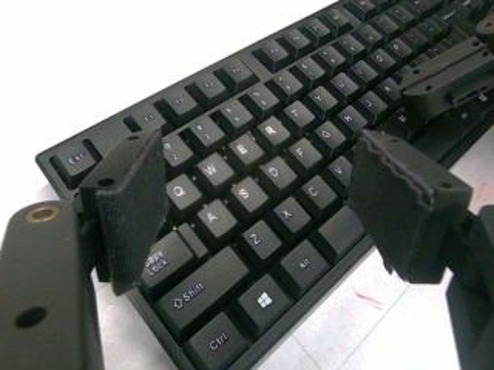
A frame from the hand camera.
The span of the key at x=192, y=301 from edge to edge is 16 mm.
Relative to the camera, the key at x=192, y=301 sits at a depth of 130 mm.
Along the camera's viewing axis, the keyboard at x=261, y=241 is 145 mm out.
